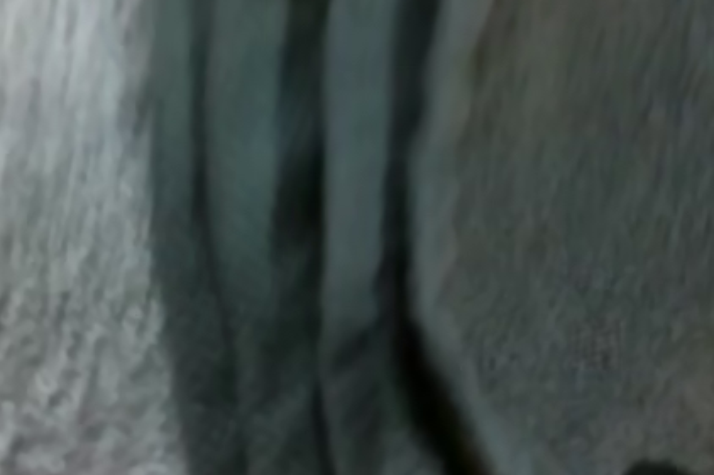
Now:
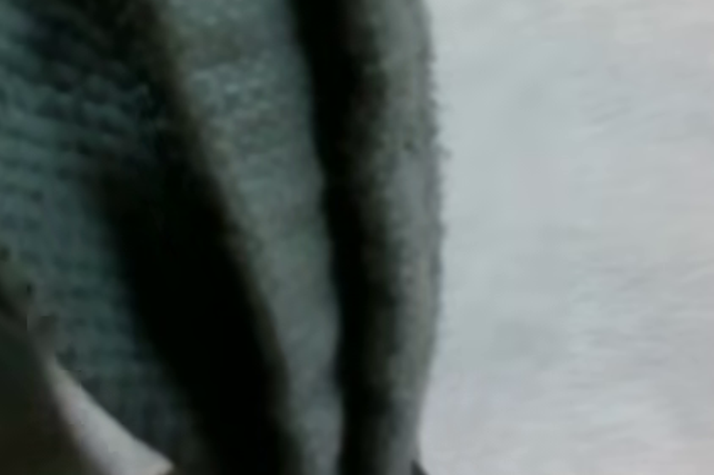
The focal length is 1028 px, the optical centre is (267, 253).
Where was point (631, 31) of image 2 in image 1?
out of view
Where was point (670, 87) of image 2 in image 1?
out of view
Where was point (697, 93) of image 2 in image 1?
out of view
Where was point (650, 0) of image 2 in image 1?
out of view
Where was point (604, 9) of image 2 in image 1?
out of view
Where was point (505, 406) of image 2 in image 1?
out of view
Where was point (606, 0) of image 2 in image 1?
out of view
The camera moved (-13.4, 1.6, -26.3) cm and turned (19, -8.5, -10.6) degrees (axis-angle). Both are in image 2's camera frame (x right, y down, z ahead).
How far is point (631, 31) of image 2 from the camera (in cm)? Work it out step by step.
Match in image 1: out of view, so can't triangulate
Depth by eye ≈ 39.4 cm
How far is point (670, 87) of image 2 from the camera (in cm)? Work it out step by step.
Match in image 1: out of view, so can't triangulate
Depth by eye ≈ 40.7 cm
